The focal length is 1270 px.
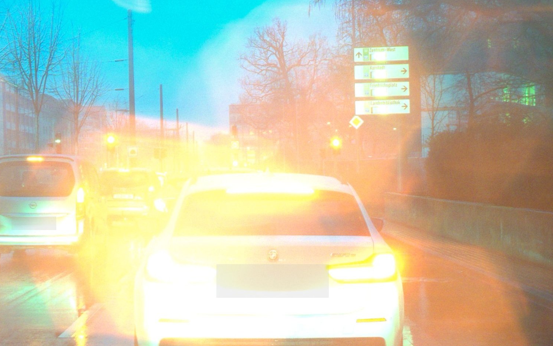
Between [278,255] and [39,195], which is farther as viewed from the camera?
[39,195]

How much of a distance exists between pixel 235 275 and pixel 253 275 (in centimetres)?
12

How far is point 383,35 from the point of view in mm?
50894

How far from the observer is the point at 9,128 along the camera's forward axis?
67.0 feet

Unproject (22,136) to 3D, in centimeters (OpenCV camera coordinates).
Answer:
(-410, -59, 2042)

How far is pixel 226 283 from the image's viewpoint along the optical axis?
25.7 feet

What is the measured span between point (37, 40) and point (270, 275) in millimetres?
32321

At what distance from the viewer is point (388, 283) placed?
25.9 feet

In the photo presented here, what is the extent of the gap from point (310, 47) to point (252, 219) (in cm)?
4104

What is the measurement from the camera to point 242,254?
25.8 ft

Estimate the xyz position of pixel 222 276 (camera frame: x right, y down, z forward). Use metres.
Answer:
(-0.33, 0.64, 7.86)

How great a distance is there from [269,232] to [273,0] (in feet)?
110

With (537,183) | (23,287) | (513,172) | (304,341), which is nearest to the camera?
(304,341)

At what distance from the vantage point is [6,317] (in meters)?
20.4

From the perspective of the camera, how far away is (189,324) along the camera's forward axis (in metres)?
7.77

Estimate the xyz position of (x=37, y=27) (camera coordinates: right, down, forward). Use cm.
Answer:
(-735, -444, 3893)

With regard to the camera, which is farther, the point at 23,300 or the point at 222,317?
the point at 23,300

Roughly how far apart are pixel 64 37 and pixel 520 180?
18164 mm

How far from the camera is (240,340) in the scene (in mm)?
7762

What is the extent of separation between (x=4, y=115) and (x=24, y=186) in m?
1.19

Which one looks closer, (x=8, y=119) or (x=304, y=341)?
(x=304, y=341)

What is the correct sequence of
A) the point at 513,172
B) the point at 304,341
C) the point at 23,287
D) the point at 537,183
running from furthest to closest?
1. the point at 513,172
2. the point at 537,183
3. the point at 23,287
4. the point at 304,341

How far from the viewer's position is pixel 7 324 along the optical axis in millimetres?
20206
